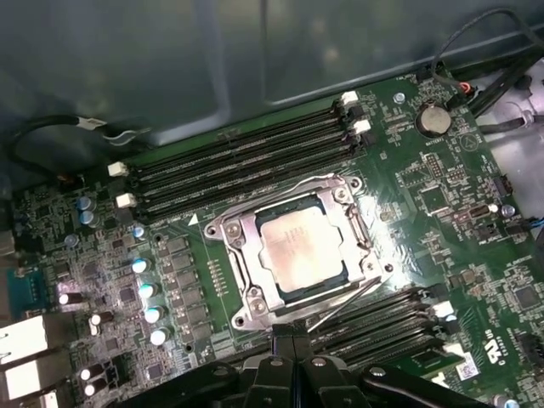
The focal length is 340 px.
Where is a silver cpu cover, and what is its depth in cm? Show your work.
Position in the image: (297, 241)
Endpoints: (233, 270), (366, 230)
Size in the image = sqrt((366 - 233)**2 + (270 - 230)**2) = 139 px
Actual size ~ 8.3 cm
Distance = focal length * actual size / size in the image = 340 * 8.3 / 139 = 20.3 cm
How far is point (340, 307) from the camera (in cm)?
19.6
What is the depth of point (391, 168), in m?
0.218
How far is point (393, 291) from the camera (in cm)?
20.0
